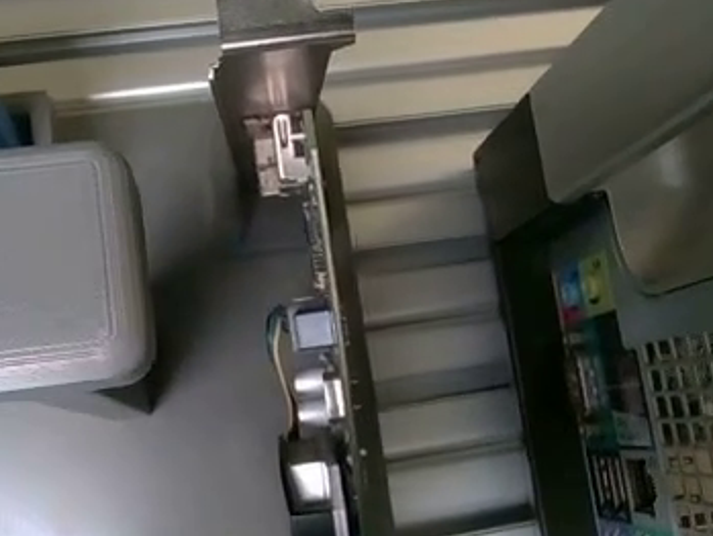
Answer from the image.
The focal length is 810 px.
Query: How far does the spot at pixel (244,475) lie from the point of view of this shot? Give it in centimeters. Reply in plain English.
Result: 22.2 centimeters.
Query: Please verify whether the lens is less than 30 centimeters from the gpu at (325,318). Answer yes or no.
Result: yes
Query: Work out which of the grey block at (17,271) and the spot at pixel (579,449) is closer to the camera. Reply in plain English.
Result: The grey block at (17,271), it seems.
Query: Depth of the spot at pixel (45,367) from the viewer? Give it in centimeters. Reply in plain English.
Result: 8.6 centimeters.
